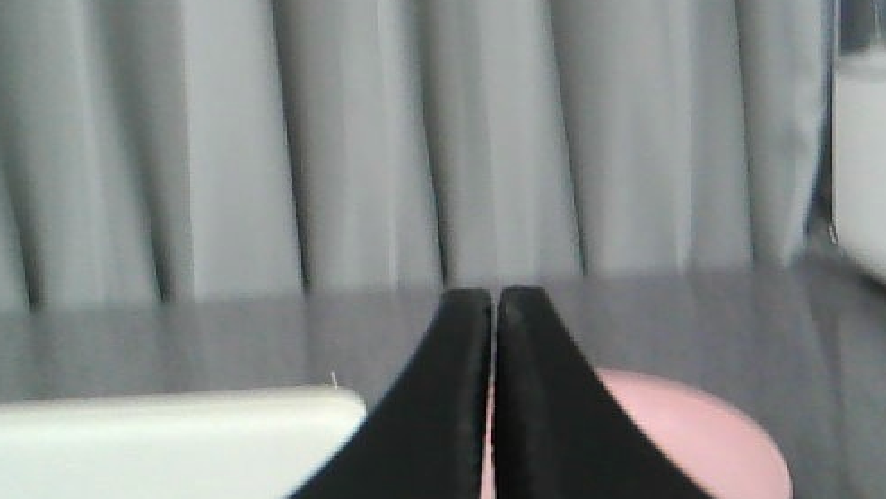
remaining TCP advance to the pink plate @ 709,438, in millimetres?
261 mm from the fingertips.
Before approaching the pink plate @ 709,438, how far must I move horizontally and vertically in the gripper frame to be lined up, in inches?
Shift 4.3 in to the right and 9.2 in down.
